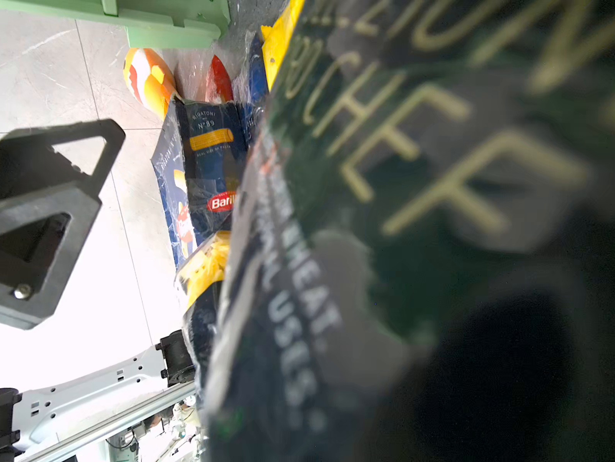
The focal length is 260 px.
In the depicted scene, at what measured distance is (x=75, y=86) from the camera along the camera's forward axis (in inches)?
23.44

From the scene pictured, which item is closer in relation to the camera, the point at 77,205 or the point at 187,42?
the point at 77,205

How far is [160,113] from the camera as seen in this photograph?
0.522 metres

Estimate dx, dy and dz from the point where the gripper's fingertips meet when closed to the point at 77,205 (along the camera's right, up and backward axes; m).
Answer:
(-0.108, 0.063, -0.028)

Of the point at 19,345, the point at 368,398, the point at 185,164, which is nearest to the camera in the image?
the point at 368,398

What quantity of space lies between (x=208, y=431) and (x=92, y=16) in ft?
1.060

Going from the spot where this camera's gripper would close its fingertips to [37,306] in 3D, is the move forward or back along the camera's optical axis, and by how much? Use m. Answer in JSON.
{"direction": "forward", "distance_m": 0.036}

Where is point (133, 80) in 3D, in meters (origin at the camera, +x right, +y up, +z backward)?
(-0.367, 0.296, -0.514)

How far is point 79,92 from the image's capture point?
60.1cm

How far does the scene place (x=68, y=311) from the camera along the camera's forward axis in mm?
612

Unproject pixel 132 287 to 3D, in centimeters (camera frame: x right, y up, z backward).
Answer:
(-49.6, -14.8, -69.1)

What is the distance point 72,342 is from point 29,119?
520 mm

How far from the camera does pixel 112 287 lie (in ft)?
2.178

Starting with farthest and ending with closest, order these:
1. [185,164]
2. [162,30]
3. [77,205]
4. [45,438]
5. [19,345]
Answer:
[19,345] → [45,438] → [162,30] → [185,164] → [77,205]

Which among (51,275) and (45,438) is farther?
(45,438)

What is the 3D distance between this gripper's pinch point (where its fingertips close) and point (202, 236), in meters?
0.152

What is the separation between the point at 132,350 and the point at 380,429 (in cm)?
86.8

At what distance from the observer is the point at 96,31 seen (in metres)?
0.615

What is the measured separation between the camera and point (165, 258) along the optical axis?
0.736 m

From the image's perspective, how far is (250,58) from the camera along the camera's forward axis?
222mm

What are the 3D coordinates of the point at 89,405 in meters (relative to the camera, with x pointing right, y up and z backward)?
(-0.332, -0.248, -0.367)

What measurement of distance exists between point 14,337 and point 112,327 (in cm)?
19.3

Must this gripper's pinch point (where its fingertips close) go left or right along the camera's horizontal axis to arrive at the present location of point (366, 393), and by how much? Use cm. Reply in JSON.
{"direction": "right", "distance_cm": 2.2}

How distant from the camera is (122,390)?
0.390 metres

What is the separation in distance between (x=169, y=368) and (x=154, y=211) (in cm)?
44.0

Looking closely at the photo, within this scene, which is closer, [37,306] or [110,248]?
[37,306]

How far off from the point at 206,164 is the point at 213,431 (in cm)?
19.9
